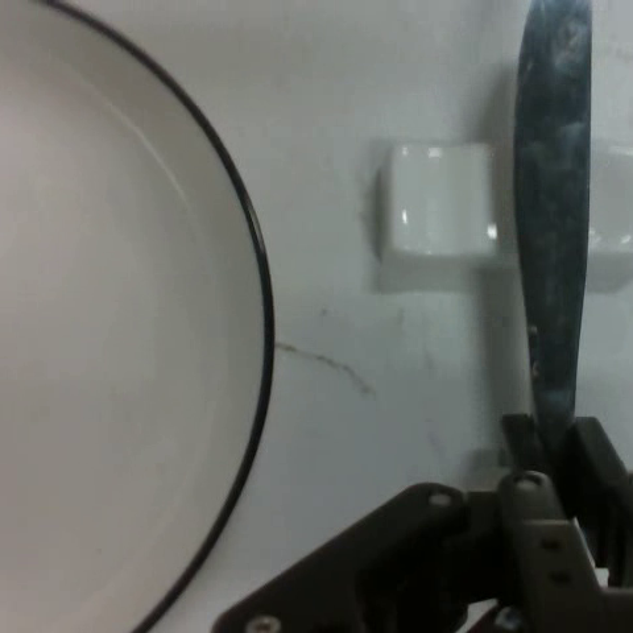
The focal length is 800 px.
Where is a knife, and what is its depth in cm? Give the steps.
Position in the image: (553, 236)
Endpoints: (516, 214), (589, 215)
Size in the image = √((589 − 516)² + (215 − 214)²) = 73 px
Real size ≈ 1.6 cm
Depth = focal length × real size / size in the image = 800 × 1.6 / 73 = 17.5 cm
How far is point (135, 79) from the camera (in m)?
0.202
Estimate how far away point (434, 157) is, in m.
0.208
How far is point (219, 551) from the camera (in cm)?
20.0
